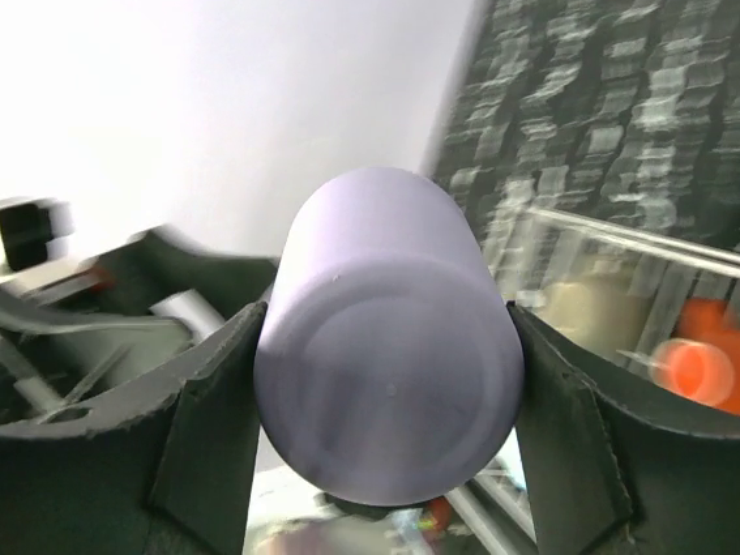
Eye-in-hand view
Query: need width of the lavender tumbler
Reply in plain English.
Result: It's about 5.6 cm across.
Query: How long is the lavender tumbler from one end to the other? Reply in plain English.
Result: Around 9.0 cm long.
